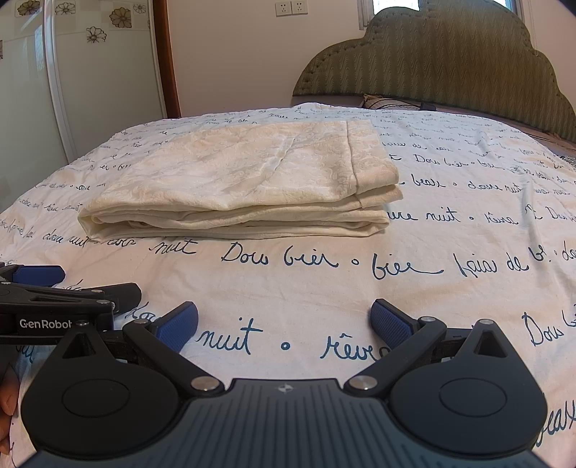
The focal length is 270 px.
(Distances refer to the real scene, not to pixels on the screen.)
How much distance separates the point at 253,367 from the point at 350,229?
124mm

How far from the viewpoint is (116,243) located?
0.202m

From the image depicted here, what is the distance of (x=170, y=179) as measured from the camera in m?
0.219

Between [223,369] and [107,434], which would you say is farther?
[223,369]

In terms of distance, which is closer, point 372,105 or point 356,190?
point 356,190

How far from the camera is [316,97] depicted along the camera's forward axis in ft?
4.287

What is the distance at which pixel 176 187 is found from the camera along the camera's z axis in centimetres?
19.7

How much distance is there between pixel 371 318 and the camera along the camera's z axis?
5.13 inches

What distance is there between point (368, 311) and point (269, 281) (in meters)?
0.061

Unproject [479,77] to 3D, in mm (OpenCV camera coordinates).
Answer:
(1083, -913, 994)

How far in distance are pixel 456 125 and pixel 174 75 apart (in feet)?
5.101

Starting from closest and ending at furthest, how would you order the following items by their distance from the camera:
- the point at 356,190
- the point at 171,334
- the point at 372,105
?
1. the point at 171,334
2. the point at 356,190
3. the point at 372,105

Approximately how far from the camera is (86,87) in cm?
77.3

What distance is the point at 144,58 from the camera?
3.614 feet

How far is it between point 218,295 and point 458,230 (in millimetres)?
186

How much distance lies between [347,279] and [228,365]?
0.085m

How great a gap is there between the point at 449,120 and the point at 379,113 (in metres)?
0.192

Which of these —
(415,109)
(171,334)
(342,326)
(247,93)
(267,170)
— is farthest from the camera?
(247,93)

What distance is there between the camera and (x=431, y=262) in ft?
0.527

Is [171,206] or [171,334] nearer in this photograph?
[171,334]

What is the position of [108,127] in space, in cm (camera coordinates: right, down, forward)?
(-82.4, -52.9, 97.7)

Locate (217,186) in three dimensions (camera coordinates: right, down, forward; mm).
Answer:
(-54, -44, 209)

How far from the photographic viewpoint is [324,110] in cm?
63.1
